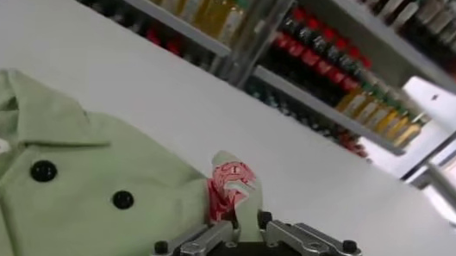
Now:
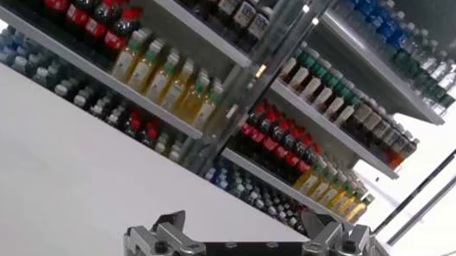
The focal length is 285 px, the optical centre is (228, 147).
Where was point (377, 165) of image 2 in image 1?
[438, 80]
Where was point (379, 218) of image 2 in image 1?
[427, 144]
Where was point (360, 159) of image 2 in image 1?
[414, 76]
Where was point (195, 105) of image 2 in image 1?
[220, 14]
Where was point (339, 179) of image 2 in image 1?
[390, 98]
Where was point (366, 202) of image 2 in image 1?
[420, 124]
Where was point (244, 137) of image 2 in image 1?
[279, 51]
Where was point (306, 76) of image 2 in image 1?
out of view
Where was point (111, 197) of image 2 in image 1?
[119, 103]
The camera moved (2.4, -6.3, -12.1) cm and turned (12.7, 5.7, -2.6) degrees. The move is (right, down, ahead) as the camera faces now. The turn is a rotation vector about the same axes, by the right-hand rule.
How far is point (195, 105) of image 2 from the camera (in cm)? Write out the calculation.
Match in image 1: (220, 14)
Lens distortion: small
With the camera's turn undone = (220, 14) rotated by (-12.7, -5.7, 2.6) degrees = (197, 83)
Shift in y = 83 - 105 = -22 px
Pixels from centre = 83 - 147 = -64 px
Depth = (focal length * move down - pixels from centre * move ahead) / shift = (285 * (-6.3) - (-64) * (-12.1)) / (-22) = (-1795.5 - 774.4) / (-22) = -2569.9 / (-22) = 116.8 cm
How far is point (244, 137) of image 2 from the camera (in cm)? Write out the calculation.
Match in image 1: (279, 51)
Lens distortion: small
With the camera's turn undone = (279, 51) rotated by (-12.7, -5.7, 2.6) degrees = (251, 120)
Shift in y = 120 - 137 = -17 px
Pixels from centre = 120 - 147 = -27 px
Depth = (focal length * move down - pixels from centre * move ahead) / shift = (285 * (-6.3) - (-27) * (-12.1)) / (-17) = (-1795.5 - 326.7) / (-17) = -2122.2 / (-17) = 124.8 cm
